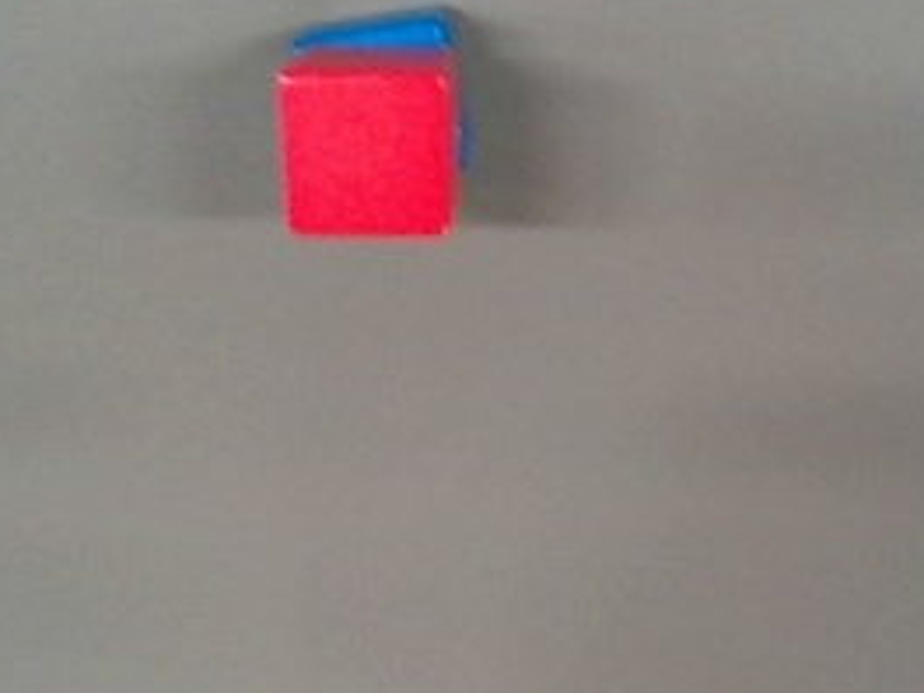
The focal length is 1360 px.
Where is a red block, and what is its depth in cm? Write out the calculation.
Position in the image: (376, 148)
Opposite edges: (369, 54), (369, 232)
Size in the image = 232 − 54 = 178 px
Physical size ≈ 5.2 cm
Depth = focal length × physical size / size in the image = 1360 × 5.2 / 178 = 39.7 cm
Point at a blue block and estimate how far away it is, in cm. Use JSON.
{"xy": [383, 33], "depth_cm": 44.0}
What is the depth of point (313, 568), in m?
0.560
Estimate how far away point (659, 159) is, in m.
0.494
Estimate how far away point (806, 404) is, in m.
0.534
